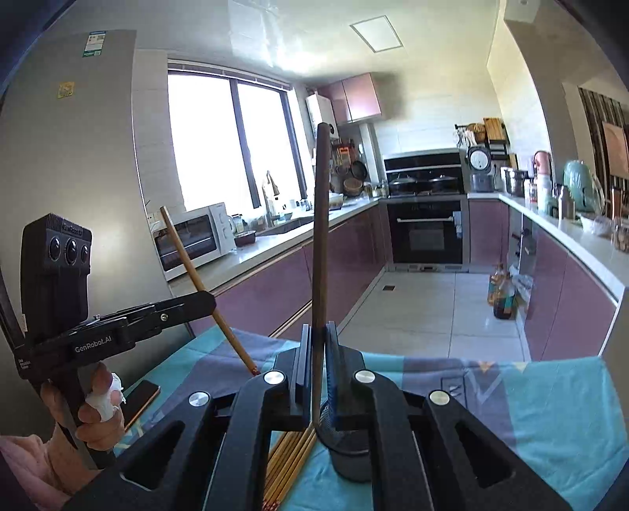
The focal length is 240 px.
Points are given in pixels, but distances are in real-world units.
### Work out how far point [204, 123] is from point [501, 160]. Tell me briefly.
Straight line: 9.3ft.

### Work out how far point [398, 309] is from point [224, 340]. Tell me briefly.
Straight line: 5.2ft.

### Work out how far point [462, 322] is from point [330, 352]. Tell me briefly.
Straight line: 5.8ft.

